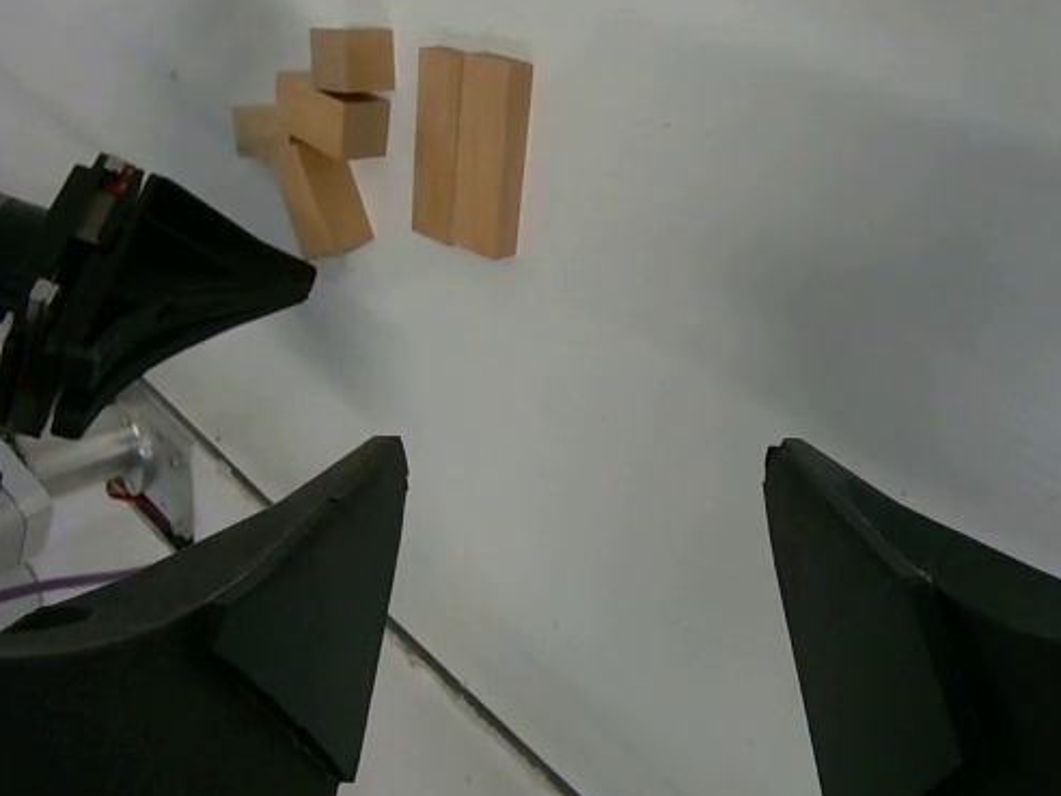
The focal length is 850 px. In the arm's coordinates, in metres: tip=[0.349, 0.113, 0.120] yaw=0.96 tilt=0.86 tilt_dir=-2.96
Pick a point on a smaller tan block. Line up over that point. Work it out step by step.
Smaller tan block: at (318, 184)
Going straight down, the gripper lands at: (881, 302)
Gap right in the picture ≈ -0.254 m
Gap up in the picture ≈ 0.019 m
Picture right, in the arm's axes = (cos(yaw), sin(yaw)) = (cos(0.96), sin(0.96)) = (0.574, 0.819)
Picture up, in the arm's axes = (-sin(yaw), cos(yaw)) = (-0.819, 0.574)
Move = gap right × picture right + gap up × picture up = -0.254 × (0.574, 0.819) + 0.019 × (-0.819, 0.574) = (-0.161, -0.197) m
Goal = tip + move = (0.349, 0.113) + (-0.161, -0.197) = (0.188, -0.084) m
Length of the move = √((-0.161)² + (-0.197)²) = 0.254 m
Lined up already (within 0.02 m)? 0.254 ≥ 0.02, so no
